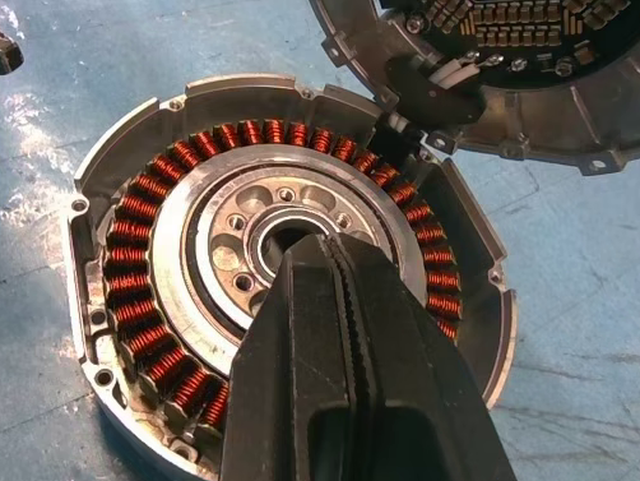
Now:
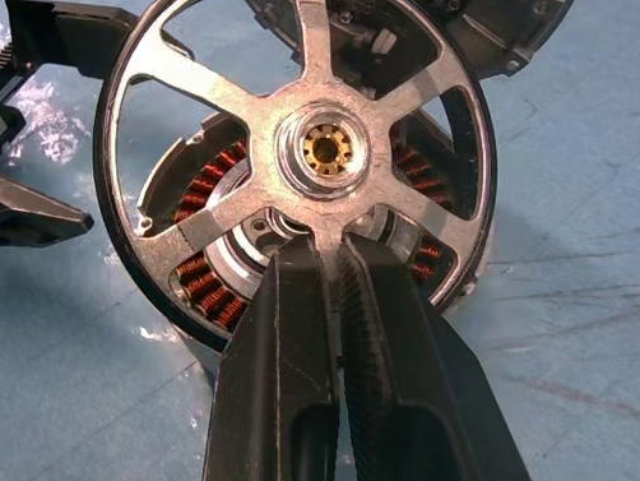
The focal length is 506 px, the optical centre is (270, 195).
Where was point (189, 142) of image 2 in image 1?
[163, 106]
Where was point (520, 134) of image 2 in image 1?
[519, 211]
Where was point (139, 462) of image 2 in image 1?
out of view
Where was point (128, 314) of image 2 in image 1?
[14, 301]
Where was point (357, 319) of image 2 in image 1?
on the gripper
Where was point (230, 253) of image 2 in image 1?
[183, 280]
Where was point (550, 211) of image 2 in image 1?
[531, 310]
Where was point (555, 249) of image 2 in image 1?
[529, 357]
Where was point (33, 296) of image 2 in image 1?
out of view
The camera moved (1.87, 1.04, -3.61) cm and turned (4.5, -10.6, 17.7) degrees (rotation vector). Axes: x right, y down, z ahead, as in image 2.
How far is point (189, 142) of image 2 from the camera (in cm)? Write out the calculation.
Match in image 1: (163, 106)
Lens distortion: small
Corrected for the turn = (163, 106) rotated by (-4.5, 10.6, -17.7) degrees = (242, 169)
Disparity in x = 242 - 189 = 53 px
Pixels from centre = 242 - 270 = -28 px
Depth = (focal length * move right - pixels from centre * move ahead) / disparity = (506 * 1.87 - (-28) * (-3.61)) / 53 = (946.22 - 101.08) / 53 = 845.14 / 53 = 15.9 cm
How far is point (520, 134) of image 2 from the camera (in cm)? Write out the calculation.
Match in image 1: (519, 211)
Lens distortion: small
Corrected for the turn = (519, 211) rotated by (-4.5, 10.6, -17.7) degrees = (645, 153)
Disparity in x = 645 - 520 = 125 px
Pixels from centre = 645 - 270 = 375 px
Depth = (focal length * move right - pixels from centre * move ahead) / disparity = (506 * 1.87 - 375 * (-3.61)) / 125 = (946.22 - (-1353.75)) / 125 = 2299.97 / 125 = 18.4 cm
